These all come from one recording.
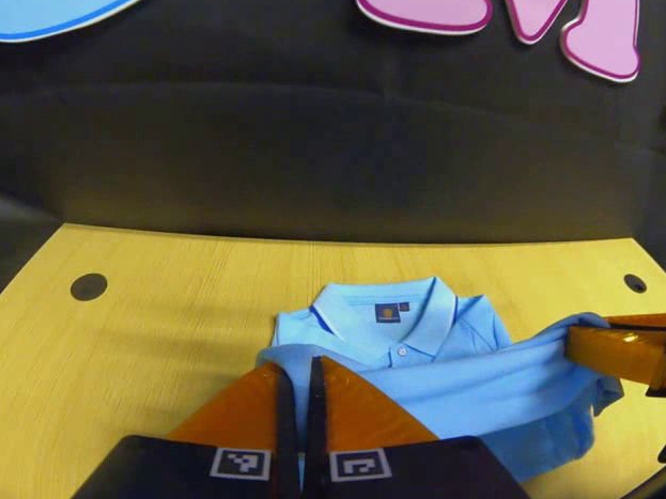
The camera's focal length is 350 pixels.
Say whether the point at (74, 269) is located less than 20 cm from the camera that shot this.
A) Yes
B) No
B
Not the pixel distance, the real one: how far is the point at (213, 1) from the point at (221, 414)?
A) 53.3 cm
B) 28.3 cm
B
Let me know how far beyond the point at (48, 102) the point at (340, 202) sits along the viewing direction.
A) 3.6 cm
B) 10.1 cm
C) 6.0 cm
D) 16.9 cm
D
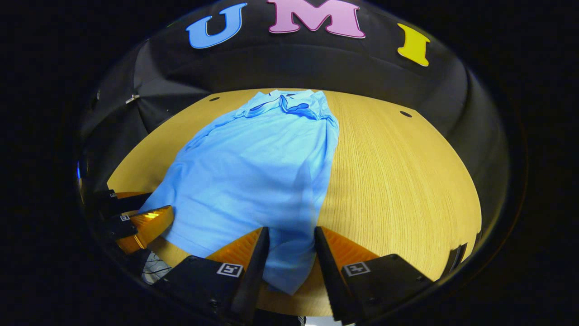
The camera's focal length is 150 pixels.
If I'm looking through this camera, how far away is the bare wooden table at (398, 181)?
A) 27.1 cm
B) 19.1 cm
B
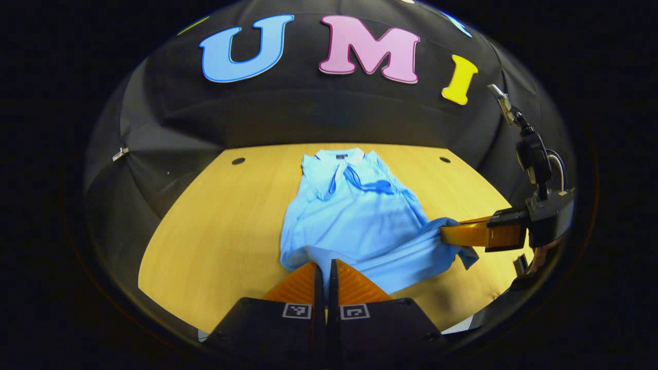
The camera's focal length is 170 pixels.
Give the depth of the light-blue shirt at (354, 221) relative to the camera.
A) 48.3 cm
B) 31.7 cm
B
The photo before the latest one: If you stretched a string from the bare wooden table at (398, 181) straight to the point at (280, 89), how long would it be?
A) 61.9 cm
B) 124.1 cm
A
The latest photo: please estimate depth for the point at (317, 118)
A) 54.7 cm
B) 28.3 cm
A
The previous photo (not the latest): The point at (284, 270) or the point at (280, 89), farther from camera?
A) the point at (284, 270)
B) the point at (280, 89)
B
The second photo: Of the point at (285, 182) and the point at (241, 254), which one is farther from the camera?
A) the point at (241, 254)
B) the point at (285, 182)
B
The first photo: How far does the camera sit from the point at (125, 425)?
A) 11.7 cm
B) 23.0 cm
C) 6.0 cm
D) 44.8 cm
B
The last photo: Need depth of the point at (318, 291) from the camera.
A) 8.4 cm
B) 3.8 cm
A
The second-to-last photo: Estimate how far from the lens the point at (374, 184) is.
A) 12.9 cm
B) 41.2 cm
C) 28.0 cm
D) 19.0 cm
D
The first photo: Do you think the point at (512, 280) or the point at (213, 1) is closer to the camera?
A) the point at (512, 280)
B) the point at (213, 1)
B
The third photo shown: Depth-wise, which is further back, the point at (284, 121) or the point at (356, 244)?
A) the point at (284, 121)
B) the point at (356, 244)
A
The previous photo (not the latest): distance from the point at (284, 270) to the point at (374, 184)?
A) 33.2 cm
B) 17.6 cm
B
